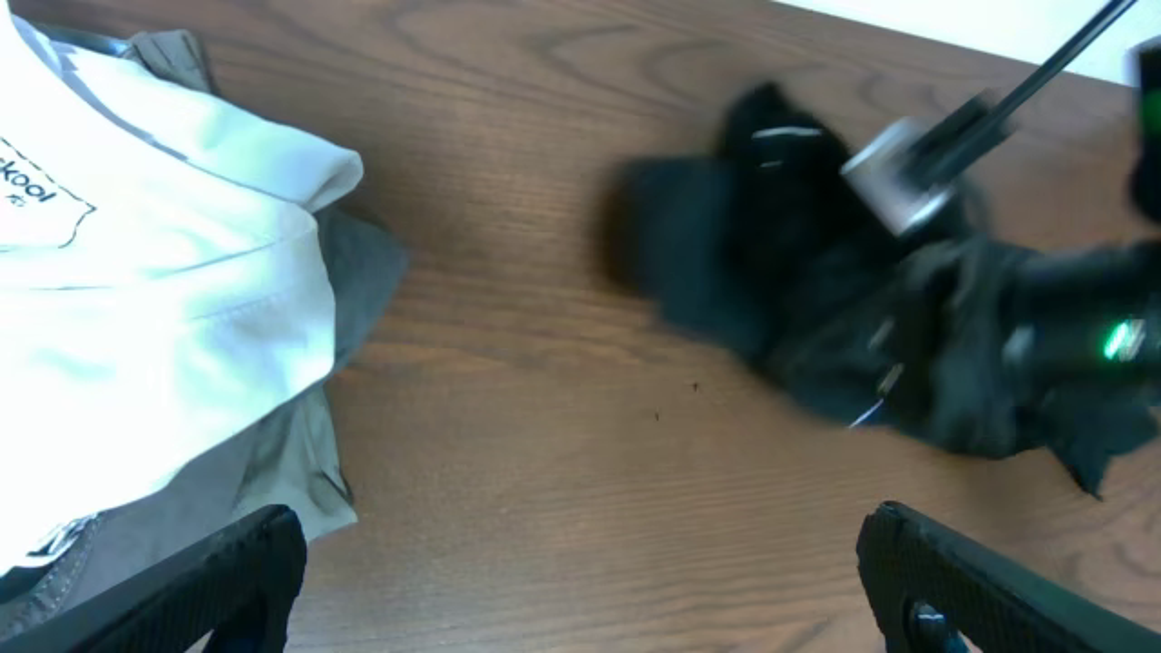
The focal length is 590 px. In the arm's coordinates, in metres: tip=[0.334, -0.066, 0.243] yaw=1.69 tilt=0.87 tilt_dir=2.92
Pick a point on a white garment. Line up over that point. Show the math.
White garment: pixel (167, 300)
Where the gripper would land: (408, 535)
Error right in the image ≈ -0.099 m
Error up in the image ≈ 0.071 m
Image right, in the arm's axes = (cos(yaw), sin(yaw)) = (cos(1.69), sin(1.69)) = (-0.119, 0.993)
Image up, in the arm's axes = (-sin(yaw), cos(yaw)) = (-0.993, -0.119)
Move = error right × image right + error up × image up = -0.099 × (-0.119, 0.993) + 0.071 × (-0.993, -0.119) = (-0.059, -0.107) m
New position = tip + move = (0.334, -0.066) + (-0.059, -0.107) = (0.275, -0.173) m
Length of the move = √((-0.059)² + (-0.107)²) = 0.122 m
Lined up to begin with (within 0.02 m)? 0.122 ≥ 0.02, so no
